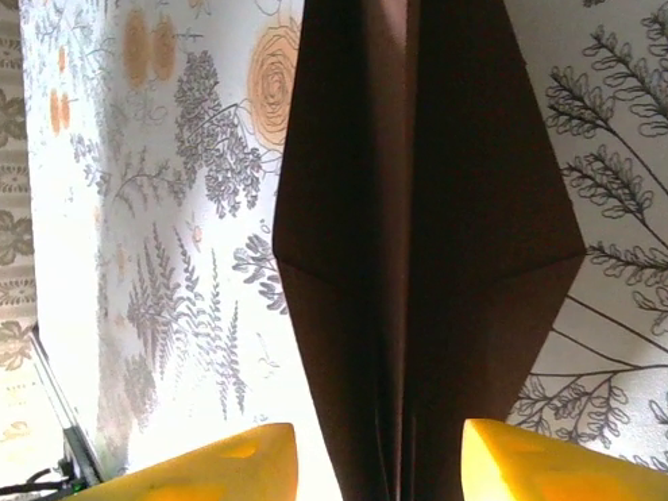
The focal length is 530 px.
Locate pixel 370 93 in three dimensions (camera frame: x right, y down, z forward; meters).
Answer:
(0.007, -0.029, 0.096)

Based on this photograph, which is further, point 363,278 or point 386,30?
point 363,278

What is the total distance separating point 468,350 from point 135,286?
0.867 feet

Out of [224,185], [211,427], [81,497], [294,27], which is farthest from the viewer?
[211,427]

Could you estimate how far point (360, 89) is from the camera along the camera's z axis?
101 millimetres

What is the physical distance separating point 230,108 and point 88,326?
0.987 ft

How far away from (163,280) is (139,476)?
0.220 metres

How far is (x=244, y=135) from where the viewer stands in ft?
0.653

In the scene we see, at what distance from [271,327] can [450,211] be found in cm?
11.0

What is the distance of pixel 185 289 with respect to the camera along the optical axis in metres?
0.261

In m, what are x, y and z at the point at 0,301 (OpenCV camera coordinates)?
(-0.407, 0.063, 0.672)

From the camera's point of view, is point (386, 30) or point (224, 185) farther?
point (224, 185)

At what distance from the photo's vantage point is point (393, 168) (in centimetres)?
9.0

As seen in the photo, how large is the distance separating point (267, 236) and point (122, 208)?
0.175m

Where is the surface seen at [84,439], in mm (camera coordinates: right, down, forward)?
(-228, 173, 498)

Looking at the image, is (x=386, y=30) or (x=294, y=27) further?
(x=294, y=27)

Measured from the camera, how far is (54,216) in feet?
1.644

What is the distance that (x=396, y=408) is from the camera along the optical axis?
107 millimetres

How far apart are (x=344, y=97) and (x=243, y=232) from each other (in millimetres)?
114

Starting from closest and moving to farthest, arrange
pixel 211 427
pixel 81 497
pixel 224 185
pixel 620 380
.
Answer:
pixel 81 497, pixel 620 380, pixel 224 185, pixel 211 427

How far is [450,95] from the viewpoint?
0.100 metres

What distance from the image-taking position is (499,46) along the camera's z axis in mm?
97

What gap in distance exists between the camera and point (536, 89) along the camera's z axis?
10.2cm
